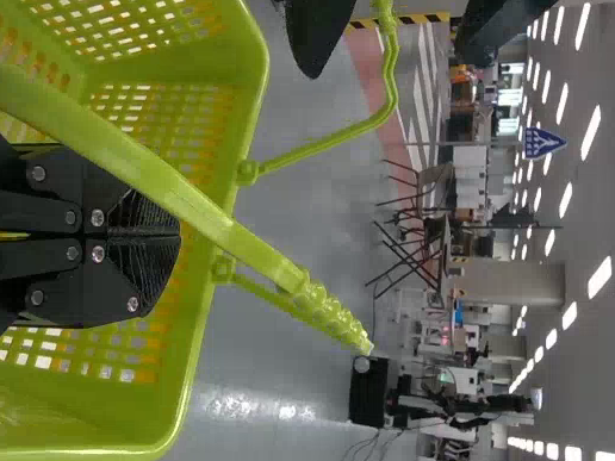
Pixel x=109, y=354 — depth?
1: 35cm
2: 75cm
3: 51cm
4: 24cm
1
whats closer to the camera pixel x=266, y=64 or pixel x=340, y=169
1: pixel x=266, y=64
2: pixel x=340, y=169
1
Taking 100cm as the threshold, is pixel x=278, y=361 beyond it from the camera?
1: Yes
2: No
1
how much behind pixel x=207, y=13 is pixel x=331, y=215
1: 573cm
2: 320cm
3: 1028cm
2
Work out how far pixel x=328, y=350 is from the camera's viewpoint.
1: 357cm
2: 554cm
1
